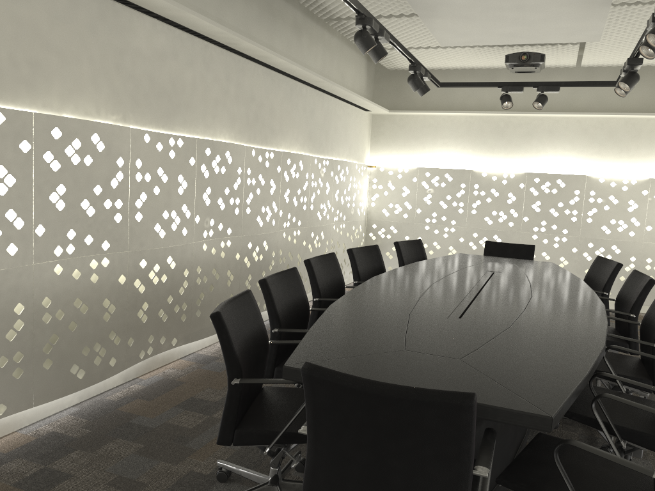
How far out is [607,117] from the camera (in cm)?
592

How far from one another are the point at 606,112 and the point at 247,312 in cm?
528

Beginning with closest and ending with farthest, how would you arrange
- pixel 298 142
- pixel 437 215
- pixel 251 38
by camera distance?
pixel 251 38 < pixel 298 142 < pixel 437 215

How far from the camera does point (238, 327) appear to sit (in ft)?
6.55

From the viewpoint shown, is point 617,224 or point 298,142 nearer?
point 298,142

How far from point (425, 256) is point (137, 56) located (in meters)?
2.70

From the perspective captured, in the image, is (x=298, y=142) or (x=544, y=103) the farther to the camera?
(x=298, y=142)

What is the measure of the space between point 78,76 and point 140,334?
4.61 ft

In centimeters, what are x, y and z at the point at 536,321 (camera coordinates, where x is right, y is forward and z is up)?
(88, 239, -32)

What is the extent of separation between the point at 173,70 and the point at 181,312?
4.78 feet

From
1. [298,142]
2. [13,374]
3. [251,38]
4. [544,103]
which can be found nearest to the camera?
[13,374]

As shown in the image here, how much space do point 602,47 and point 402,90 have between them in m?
2.33

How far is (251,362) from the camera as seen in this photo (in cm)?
206

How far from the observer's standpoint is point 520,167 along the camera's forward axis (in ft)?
20.7

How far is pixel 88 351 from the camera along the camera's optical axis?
2.91 metres

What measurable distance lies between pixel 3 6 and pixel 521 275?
316 centimetres

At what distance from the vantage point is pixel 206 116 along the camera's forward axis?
3.68 meters

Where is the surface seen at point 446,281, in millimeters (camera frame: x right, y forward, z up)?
(685, 3277, -209)

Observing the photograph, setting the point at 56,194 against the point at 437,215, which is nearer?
the point at 56,194

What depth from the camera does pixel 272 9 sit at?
4348 mm

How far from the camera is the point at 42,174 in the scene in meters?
2.47

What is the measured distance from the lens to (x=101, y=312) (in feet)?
9.47

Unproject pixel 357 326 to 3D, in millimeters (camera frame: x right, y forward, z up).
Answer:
(115, 2141, -305)
